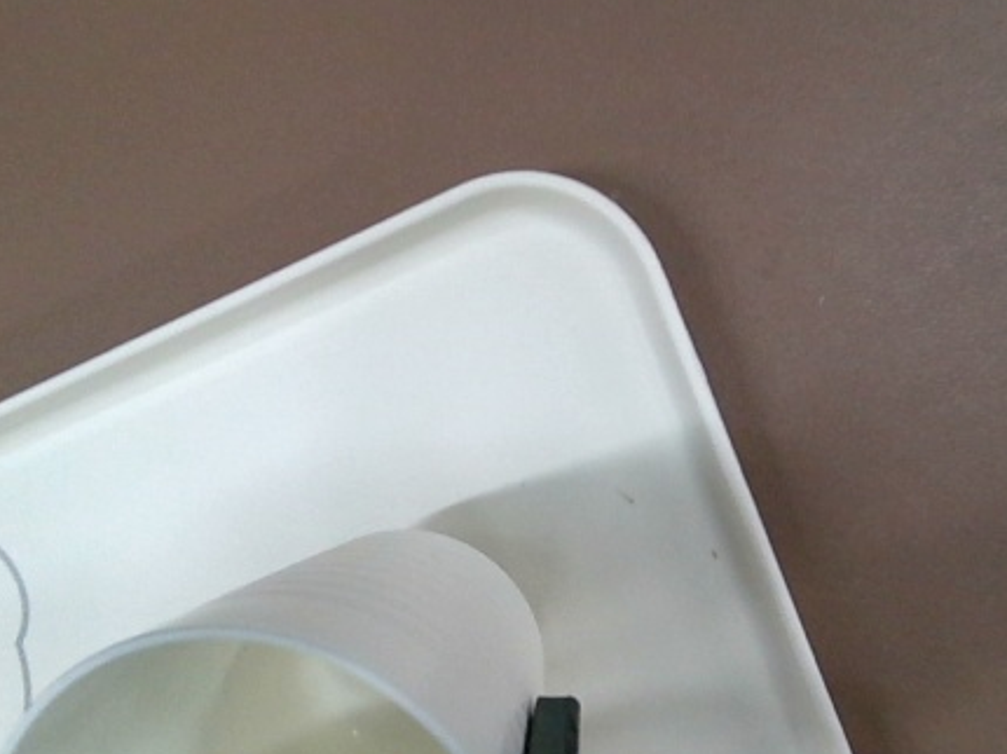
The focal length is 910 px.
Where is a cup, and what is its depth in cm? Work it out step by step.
Pixel: (364, 675)
Edge pixels: (7, 745), (522, 733)
Size in the image = √((522 - 7)² + (745 - 733)²) = 515 px
Physical size ≈ 7.1 cm
Depth = focal length × physical size / size in the image = 910 × 7.1 / 515 = 12.5 cm
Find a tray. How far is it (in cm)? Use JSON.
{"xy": [478, 375], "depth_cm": 20.9}
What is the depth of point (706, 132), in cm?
19.9
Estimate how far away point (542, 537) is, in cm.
20.8
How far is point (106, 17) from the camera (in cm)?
22.8
